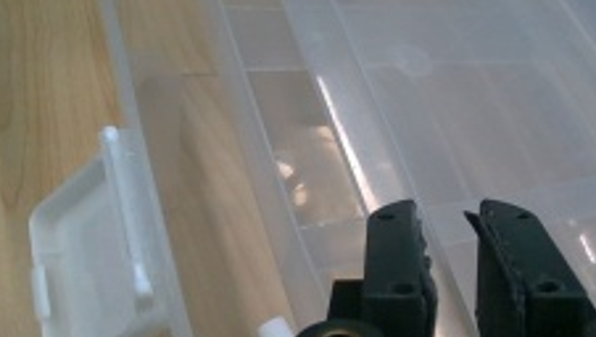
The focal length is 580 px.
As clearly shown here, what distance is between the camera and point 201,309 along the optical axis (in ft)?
0.885

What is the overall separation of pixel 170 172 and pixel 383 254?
238 mm

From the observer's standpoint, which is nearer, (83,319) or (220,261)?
(83,319)

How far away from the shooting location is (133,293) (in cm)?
17.0

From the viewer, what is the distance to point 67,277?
0.213 metres

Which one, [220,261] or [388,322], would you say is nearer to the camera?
[388,322]

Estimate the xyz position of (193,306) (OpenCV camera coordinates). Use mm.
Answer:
(-46, 63, 270)

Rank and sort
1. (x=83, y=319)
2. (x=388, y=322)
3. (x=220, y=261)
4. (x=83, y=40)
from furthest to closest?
(x=83, y=40) > (x=220, y=261) > (x=83, y=319) > (x=388, y=322)

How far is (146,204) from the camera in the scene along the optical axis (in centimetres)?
18.3

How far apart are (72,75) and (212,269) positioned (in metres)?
0.141

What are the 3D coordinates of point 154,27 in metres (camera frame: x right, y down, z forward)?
(-0.086, -0.086, 0.380)

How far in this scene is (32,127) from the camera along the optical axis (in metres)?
0.317

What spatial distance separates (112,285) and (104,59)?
7.75 inches

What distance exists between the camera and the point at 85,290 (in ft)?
0.669

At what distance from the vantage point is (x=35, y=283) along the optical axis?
0.211 metres

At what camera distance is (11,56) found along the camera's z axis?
13.54 inches

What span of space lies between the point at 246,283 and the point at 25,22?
204mm
